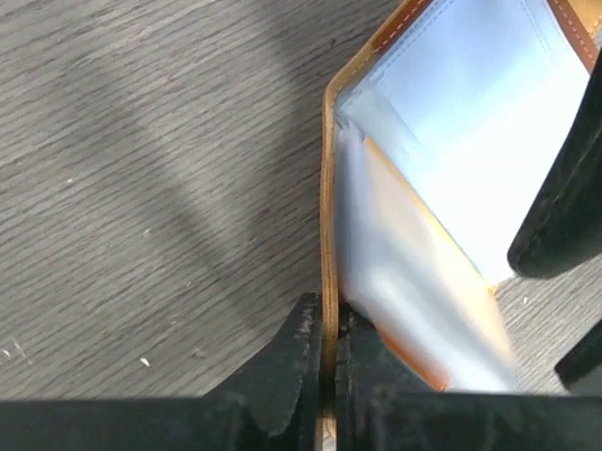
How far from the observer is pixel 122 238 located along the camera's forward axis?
15.5cm

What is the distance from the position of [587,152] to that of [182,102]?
10.4 centimetres

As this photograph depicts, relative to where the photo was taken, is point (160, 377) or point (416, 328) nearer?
point (416, 328)

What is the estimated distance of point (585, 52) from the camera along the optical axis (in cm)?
17.7

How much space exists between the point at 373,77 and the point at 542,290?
0.396ft

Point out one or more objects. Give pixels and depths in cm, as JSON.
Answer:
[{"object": "card holder", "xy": [463, 122], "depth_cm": 16.8}]

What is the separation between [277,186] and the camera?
171mm

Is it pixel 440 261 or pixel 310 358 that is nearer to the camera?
pixel 310 358

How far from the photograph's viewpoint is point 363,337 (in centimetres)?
10.9

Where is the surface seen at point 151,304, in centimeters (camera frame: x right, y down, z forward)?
(-4.2, 2.2, 16.0)

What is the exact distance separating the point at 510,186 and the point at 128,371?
131mm

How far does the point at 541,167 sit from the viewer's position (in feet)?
0.597

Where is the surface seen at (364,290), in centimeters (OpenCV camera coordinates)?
(1.3, 1.4, 11.7)

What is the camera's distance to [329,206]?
137 mm

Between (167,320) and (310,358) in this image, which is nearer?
(310,358)

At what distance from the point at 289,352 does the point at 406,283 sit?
0.038 m

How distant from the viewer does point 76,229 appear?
0.150m

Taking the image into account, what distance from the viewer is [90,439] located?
0.033 metres
